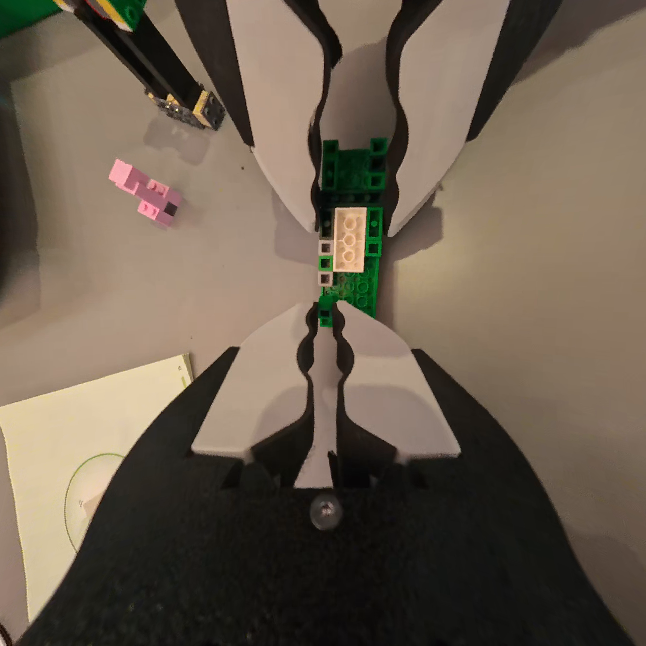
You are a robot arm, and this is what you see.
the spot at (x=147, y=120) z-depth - 0.204 metres
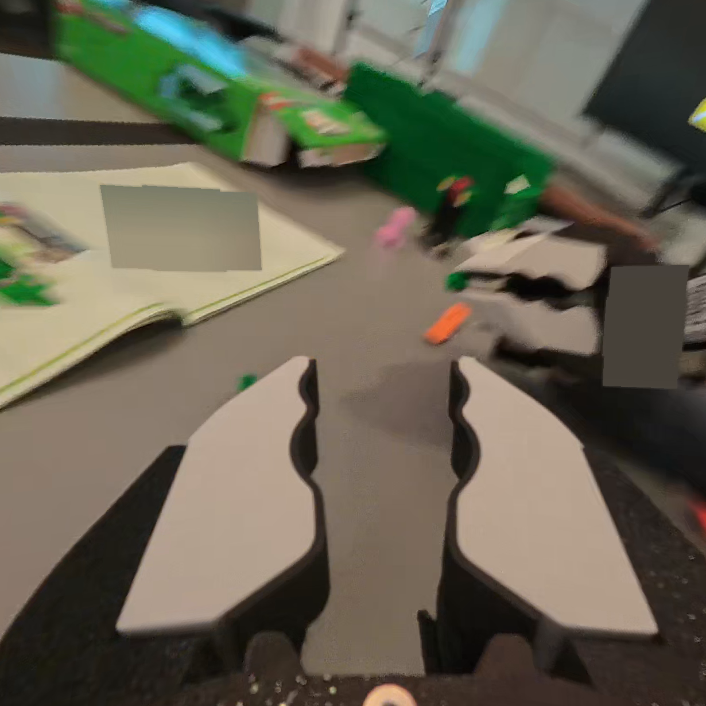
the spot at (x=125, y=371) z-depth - 0.238 metres
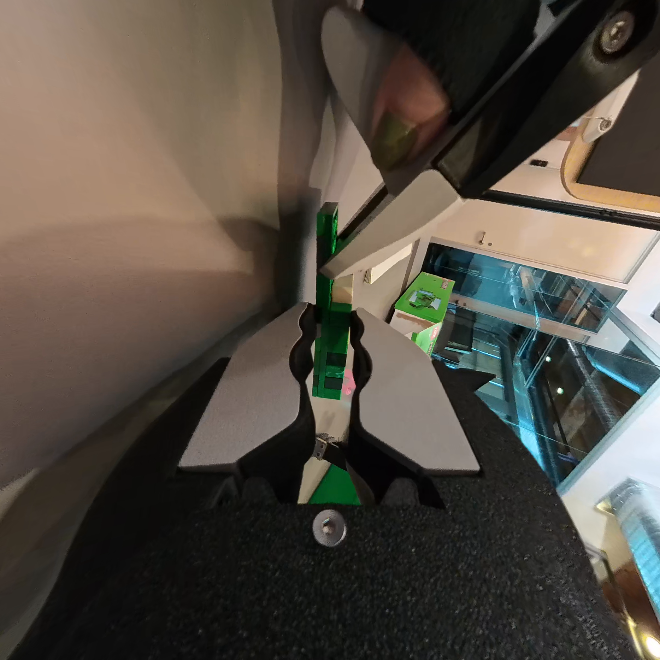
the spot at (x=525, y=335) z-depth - 4.966 metres
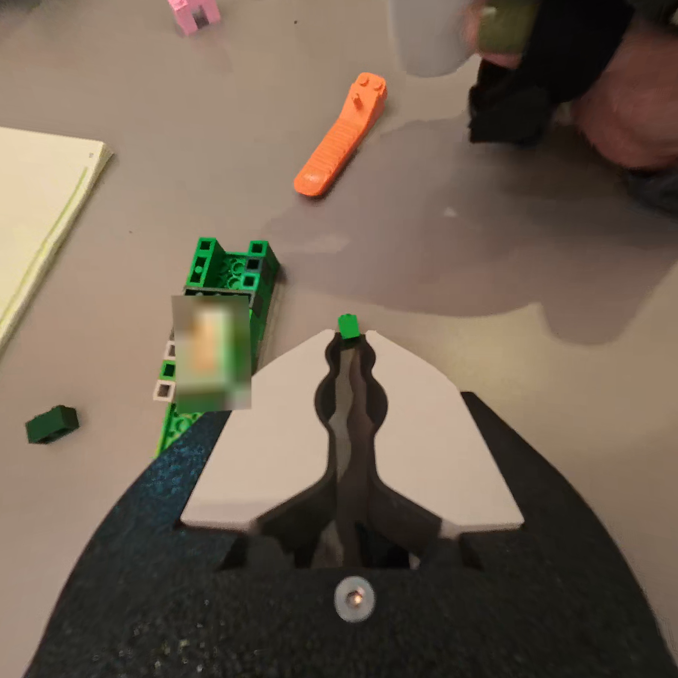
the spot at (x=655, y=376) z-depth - 0.127 metres
